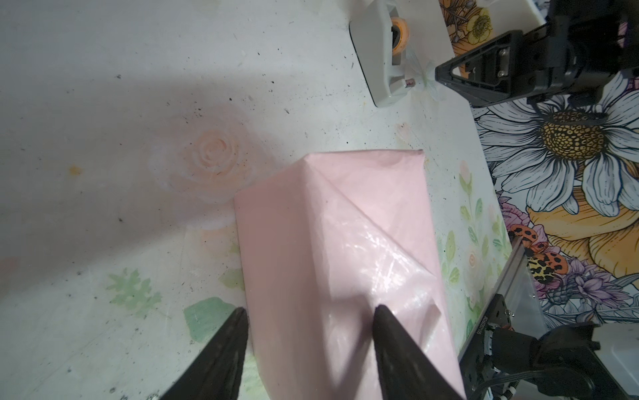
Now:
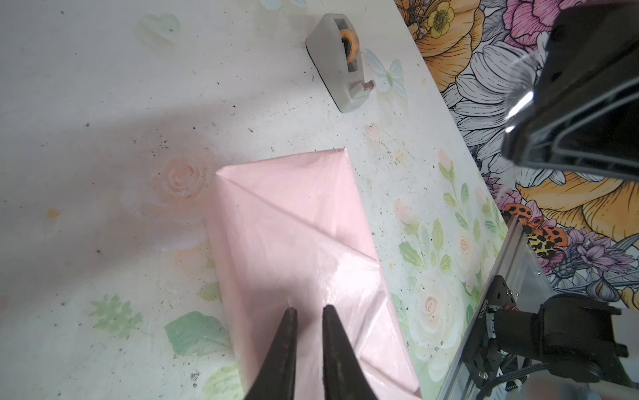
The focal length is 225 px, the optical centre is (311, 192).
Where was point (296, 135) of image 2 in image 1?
[330, 123]
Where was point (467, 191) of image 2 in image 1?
[481, 207]
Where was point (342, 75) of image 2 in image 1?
[385, 67]
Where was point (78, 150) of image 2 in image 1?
[106, 104]
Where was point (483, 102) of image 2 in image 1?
[510, 119]
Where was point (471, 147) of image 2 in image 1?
[489, 162]
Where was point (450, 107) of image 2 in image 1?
[475, 118]
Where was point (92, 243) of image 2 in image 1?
[114, 210]
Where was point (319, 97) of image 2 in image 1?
[357, 87]
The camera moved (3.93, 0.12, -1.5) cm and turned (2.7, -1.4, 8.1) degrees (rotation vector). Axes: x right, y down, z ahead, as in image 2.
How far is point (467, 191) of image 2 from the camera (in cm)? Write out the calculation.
Same point in image 1: (481, 207)
Lens distortion: small
With the camera's turn undone = (481, 207) rotated by (-2.7, 1.4, -8.1) degrees = (491, 193)
Disparity in x = 491 - 467 = 24 px
Pixels from centre = 491 - 311 = 180 px
Depth = (focal length * move right - pixels from centre * move ahead) / disparity = (225 * 3.93 - 180 * (-1.5)) / 24 = (884.25 - (-270)) / 24 = 1154.25 / 24 = 48.1 cm
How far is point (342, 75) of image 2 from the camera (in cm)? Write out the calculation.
Same point in image 1: (385, 67)
Lens distortion: small, but non-square pixels can throw off triangulation
Depth by eye: about 31.6 cm
